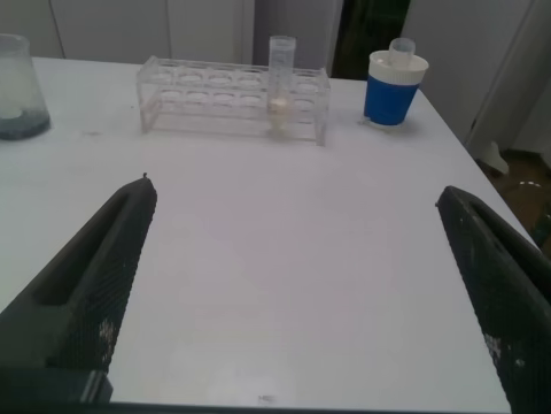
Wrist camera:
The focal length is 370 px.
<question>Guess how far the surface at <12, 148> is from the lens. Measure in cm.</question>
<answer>43 cm</answer>
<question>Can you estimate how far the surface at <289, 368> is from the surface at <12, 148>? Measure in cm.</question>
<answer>41 cm</answer>
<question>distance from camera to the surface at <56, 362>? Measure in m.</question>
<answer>0.07 m</answer>
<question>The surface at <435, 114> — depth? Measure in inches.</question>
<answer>23 in</answer>
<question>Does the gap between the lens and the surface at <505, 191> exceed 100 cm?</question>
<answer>yep</answer>
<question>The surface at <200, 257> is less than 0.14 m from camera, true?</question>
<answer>nope</answer>
